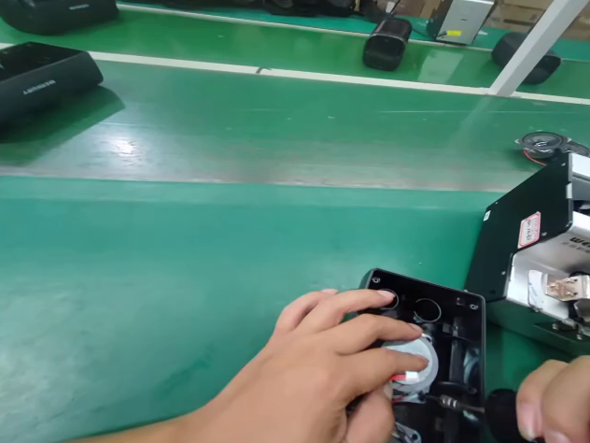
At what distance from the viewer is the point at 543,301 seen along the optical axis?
0.214m

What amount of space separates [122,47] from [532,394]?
1.132 metres

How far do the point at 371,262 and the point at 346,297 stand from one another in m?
0.123

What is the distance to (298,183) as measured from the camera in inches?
15.36

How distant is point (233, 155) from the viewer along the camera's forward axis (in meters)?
0.423

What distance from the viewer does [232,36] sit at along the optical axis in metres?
0.875

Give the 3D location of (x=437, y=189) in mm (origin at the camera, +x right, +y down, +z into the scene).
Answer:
(203, -61, 389)

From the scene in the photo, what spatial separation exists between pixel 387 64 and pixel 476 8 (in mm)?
441

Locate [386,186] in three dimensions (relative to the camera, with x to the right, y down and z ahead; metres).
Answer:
(0.127, -0.065, 0.392)

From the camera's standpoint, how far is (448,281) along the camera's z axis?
30.4 centimetres

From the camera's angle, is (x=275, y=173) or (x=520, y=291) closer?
(x=520, y=291)

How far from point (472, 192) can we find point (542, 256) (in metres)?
0.181

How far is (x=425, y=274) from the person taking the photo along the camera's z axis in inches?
12.18

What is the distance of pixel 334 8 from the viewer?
2.801 feet

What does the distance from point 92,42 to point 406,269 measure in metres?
0.984

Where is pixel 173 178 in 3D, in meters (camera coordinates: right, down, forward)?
(-0.149, -0.074, 0.388)

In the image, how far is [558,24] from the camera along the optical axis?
43.0 centimetres

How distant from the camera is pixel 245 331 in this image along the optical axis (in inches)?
11.06

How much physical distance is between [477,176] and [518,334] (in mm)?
283
